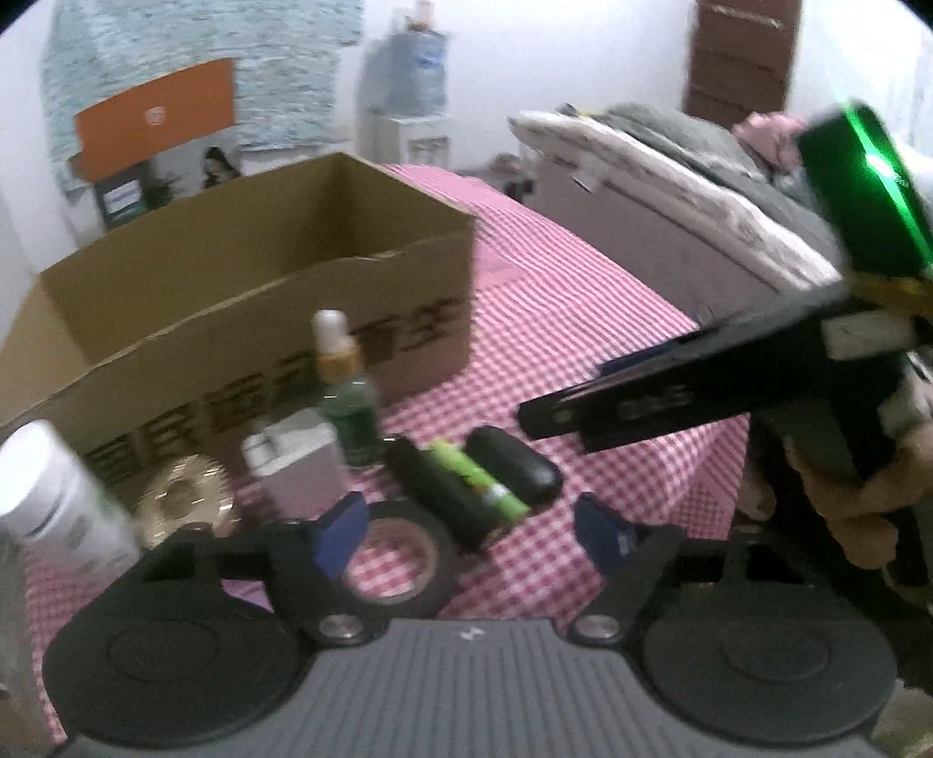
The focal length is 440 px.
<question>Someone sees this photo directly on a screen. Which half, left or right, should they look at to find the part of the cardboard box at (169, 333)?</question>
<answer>Left.</answer>
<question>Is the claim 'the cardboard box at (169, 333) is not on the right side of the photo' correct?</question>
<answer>Yes.</answer>
